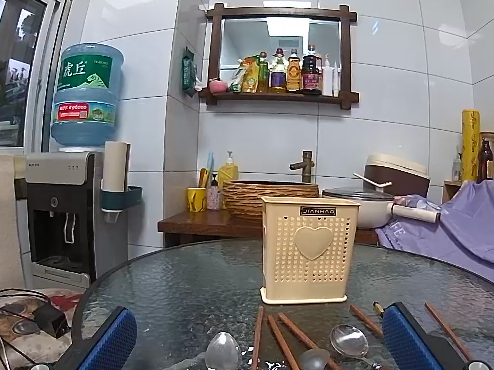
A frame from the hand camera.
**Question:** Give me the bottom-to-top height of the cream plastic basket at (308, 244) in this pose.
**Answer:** 0.153 meters

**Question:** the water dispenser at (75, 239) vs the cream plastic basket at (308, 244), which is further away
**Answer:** the water dispenser

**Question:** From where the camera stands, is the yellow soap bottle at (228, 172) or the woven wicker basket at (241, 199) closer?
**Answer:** the woven wicker basket

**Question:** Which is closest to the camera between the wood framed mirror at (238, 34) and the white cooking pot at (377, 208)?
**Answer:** the white cooking pot

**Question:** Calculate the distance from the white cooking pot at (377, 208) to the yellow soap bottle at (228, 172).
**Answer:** 0.719 meters

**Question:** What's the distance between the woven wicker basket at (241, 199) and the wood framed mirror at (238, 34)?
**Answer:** 0.950 meters

